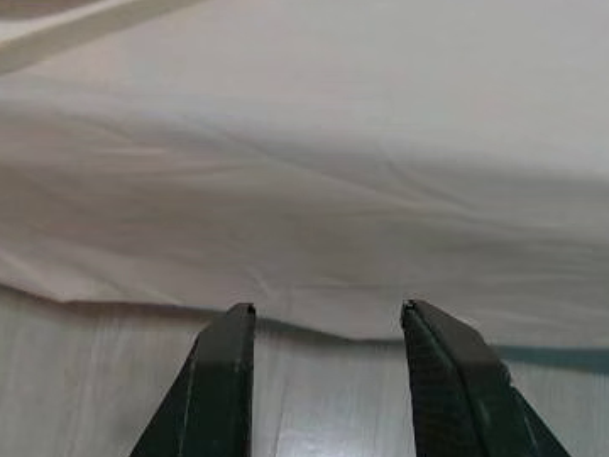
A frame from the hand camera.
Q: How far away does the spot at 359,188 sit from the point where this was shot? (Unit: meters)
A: 0.363
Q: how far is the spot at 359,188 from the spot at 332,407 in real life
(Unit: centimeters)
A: 39.7
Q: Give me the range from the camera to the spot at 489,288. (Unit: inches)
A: 17.2
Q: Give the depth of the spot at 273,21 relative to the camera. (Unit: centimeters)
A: 35.8
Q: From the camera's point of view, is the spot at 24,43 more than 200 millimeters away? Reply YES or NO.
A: YES
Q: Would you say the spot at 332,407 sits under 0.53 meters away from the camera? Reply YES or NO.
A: NO
